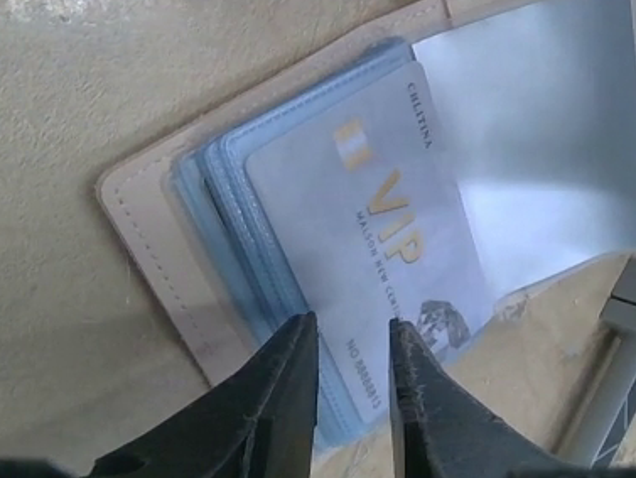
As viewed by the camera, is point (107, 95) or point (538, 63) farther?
point (538, 63)

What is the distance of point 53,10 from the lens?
0.13 m

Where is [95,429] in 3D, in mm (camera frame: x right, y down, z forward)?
(-50, 43, 155)

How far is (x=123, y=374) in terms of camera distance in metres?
0.16

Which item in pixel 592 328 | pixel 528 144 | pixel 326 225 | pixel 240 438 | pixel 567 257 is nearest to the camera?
pixel 240 438

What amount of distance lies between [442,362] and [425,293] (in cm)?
2.5

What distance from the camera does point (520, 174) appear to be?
7.28 inches

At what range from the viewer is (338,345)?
6.72 inches

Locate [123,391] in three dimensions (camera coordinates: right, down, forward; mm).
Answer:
(-44, 35, 157)

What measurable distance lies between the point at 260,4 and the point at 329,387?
9.7cm

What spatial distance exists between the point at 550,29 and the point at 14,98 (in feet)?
0.41

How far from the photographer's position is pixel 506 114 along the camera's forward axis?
176 millimetres

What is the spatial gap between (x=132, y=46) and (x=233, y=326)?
7.0cm

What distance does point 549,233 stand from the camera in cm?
19.8

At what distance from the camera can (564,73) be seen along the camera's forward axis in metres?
0.17

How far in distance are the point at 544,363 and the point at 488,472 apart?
0.642 ft

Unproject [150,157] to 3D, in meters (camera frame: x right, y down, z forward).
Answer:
(-0.036, -0.018, 0.146)

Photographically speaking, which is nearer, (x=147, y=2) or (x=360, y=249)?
(x=147, y=2)

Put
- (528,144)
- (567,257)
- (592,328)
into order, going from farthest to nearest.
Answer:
(592,328), (567,257), (528,144)

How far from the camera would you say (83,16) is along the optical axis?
0.13 meters

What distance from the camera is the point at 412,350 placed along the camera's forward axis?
11.8 centimetres

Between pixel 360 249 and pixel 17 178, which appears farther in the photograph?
pixel 360 249
